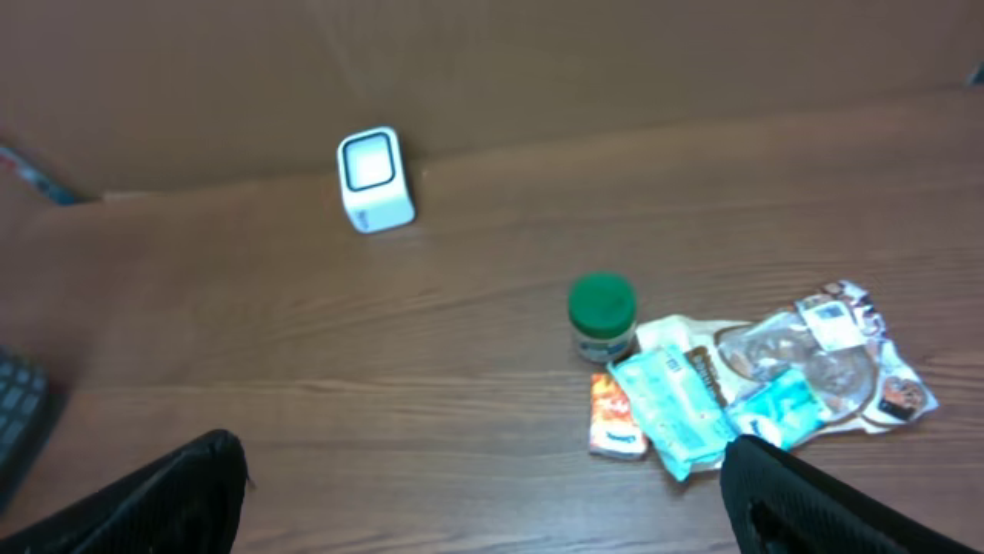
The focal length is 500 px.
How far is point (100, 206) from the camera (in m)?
0.916
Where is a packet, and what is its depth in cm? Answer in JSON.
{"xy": [804, 374], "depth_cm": 46.3}
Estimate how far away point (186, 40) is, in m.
0.656
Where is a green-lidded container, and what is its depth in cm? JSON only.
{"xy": [603, 294], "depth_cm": 48.8}
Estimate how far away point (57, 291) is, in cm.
80.8
